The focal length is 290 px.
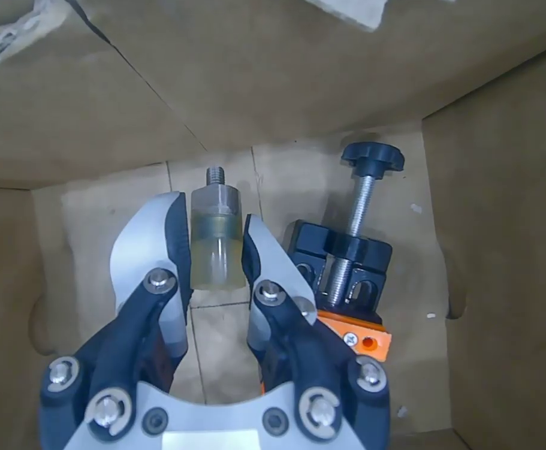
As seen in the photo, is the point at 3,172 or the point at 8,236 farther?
the point at 8,236

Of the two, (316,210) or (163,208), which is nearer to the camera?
(163,208)

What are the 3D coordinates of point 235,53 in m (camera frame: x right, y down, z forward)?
(-0.010, -0.048, 0.079)

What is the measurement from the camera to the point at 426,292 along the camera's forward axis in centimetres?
21.0

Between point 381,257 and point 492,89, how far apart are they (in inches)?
3.97

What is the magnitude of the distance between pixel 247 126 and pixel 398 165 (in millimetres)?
88

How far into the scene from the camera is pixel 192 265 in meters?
0.12

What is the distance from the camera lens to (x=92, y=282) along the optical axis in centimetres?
20.1

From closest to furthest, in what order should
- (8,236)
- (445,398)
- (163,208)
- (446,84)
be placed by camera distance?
1. (163,208)
2. (446,84)
3. (8,236)
4. (445,398)

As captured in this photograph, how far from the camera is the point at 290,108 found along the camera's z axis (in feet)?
0.43

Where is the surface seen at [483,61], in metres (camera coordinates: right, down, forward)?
(0.077, -0.060, 0.112)

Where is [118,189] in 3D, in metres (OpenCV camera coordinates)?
(-0.114, -0.027, 0.198)

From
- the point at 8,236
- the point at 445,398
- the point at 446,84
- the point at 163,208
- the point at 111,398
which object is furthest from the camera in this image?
the point at 445,398

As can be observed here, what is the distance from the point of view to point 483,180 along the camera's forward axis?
0.527 feet

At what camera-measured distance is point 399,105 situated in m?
0.16

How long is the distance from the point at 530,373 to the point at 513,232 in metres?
0.07

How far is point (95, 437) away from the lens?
0.05m

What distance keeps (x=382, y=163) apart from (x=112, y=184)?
0.18m

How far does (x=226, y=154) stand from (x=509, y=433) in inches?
9.03

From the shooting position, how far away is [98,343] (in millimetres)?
74

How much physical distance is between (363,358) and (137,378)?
0.192ft

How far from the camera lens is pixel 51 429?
0.06m

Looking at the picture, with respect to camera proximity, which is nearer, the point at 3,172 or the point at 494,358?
the point at 3,172
